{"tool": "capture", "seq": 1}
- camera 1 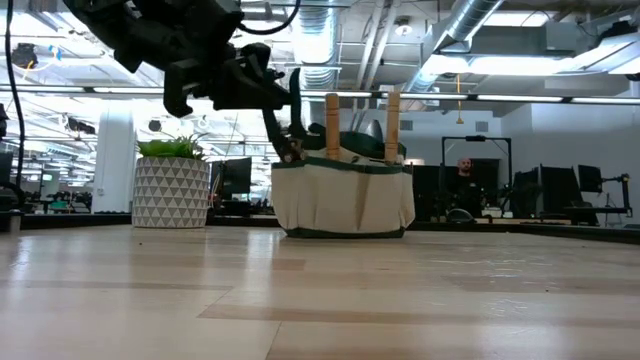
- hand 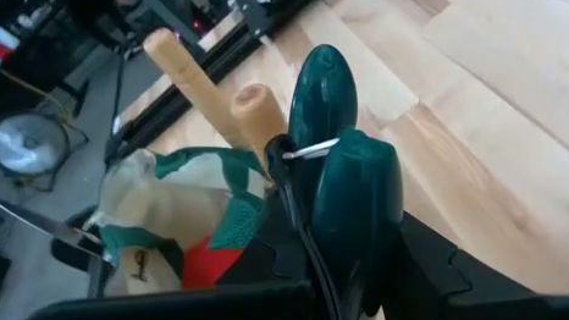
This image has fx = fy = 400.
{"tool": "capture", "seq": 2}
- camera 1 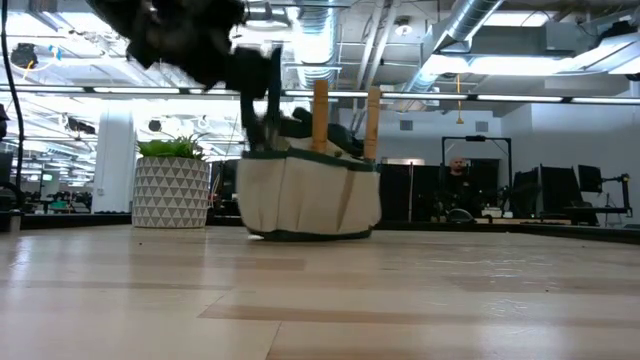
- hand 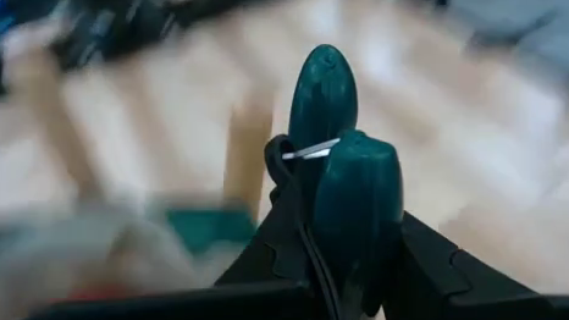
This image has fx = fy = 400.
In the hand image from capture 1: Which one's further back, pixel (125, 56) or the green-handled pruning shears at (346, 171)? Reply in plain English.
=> It would be pixel (125, 56).
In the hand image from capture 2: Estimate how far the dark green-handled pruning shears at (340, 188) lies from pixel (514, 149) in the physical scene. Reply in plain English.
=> Somewhere around 31.9 cm.
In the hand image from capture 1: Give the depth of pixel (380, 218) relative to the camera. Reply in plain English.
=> Roughly 7.3 cm.
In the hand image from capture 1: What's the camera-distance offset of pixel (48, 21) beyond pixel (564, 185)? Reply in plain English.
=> It's 353.3 cm farther away.
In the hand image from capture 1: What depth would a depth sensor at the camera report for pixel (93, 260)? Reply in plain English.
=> Somewhere near 52.4 cm.
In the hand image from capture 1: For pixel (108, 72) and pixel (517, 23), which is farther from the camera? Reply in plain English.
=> Pixel (108, 72) is the farther one.
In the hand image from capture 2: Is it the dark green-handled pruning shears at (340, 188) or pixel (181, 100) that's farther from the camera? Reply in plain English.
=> Pixel (181, 100) is further away.
